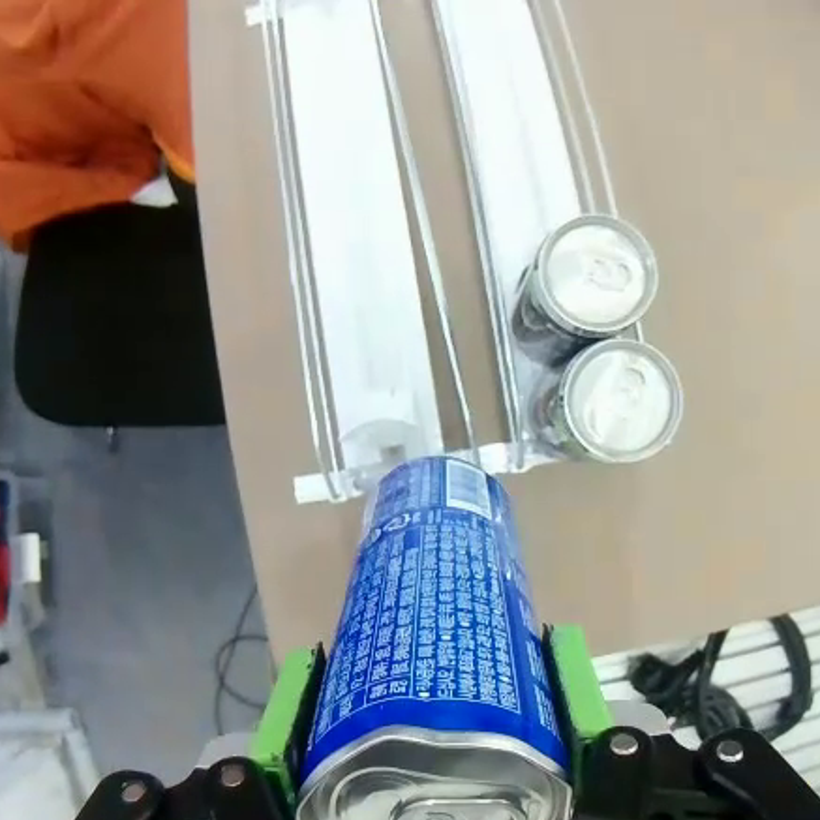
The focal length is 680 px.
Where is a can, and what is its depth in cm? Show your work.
Location: (616, 404)
Edges: (608, 340), (608, 460)
Span in pixels = 460 - 340 = 120 px
True span: about 5.3 cm
Distance from the camera = focal length * true span / span in pixels = 680 * 5.3 / 120 = 30.0 cm
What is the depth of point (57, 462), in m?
1.381
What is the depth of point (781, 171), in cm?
41.3
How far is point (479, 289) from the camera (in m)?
0.427
